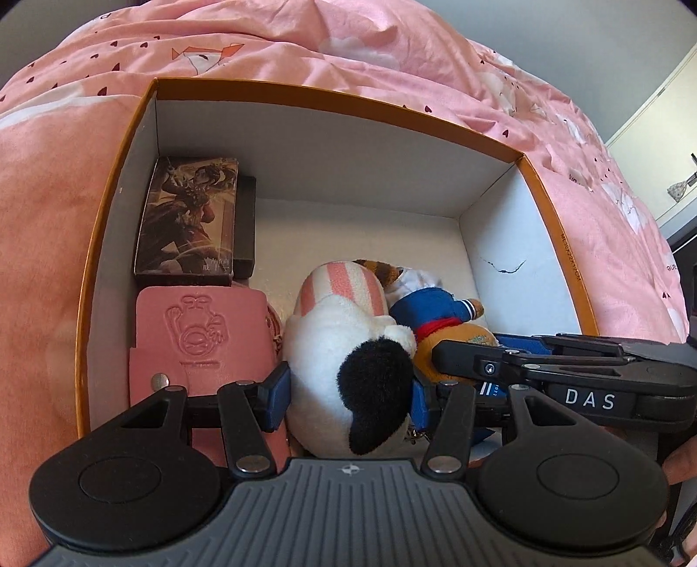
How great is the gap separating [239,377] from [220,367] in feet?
0.036

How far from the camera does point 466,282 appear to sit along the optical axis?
309mm

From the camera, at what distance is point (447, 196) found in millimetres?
294

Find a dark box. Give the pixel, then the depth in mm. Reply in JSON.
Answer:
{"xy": [246, 227], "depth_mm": 206}

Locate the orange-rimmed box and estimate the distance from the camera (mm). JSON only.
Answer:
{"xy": [331, 98], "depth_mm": 178}

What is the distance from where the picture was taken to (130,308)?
143 mm

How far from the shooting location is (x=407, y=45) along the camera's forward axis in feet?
1.389

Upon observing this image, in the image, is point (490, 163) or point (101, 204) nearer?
point (101, 204)

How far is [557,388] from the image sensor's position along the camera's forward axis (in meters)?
0.103

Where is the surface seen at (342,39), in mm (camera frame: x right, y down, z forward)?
(-12, -417, 418)

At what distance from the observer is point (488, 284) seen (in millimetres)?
296

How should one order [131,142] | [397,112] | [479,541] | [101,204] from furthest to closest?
[397,112] > [131,142] > [101,204] > [479,541]

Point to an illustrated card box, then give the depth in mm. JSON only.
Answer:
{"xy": [192, 218], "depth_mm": 170}

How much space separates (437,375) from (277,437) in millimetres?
96

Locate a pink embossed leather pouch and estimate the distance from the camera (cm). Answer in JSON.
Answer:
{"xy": [196, 340], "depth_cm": 14.8}

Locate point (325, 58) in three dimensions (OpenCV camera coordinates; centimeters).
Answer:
(-3.9, -37.2, 42.0)

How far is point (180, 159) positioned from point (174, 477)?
0.195 m

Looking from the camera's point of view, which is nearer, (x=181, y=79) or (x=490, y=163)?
(x=181, y=79)

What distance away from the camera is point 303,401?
0.133 metres

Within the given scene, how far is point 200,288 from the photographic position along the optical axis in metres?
0.159

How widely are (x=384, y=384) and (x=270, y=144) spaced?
0.173 m
